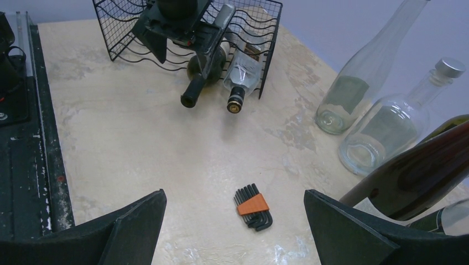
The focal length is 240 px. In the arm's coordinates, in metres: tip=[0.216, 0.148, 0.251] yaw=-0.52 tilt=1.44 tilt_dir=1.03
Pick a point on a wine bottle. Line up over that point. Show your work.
Wine bottle: at (409, 183)
Going straight down, the gripper lands: below the picture
Gap right in the picture: about 0.224 m
Gap up in the picture: about 0.070 m
Picture right, in the arm's axes = (cos(yaw), sin(yaw)) = (cos(-0.52), sin(-0.52)) = (0.868, -0.497)
Picture up, in the arm's axes = (-sin(yaw), cos(yaw)) = (0.497, 0.868)
Move = gap right * picture right + gap up * picture up = 0.224 * (0.868, -0.497) + 0.070 * (0.497, 0.868) = (0.229, -0.051) m
Goal = tip + move = (0.216, 0.148) + (0.229, -0.051) = (0.445, 0.097) m
Distance to move = sqrt(0.229^2 + (-0.051)^2) = 0.235 m
Already lined up (within 0.02 m)? 0.235 >= 0.02, so no
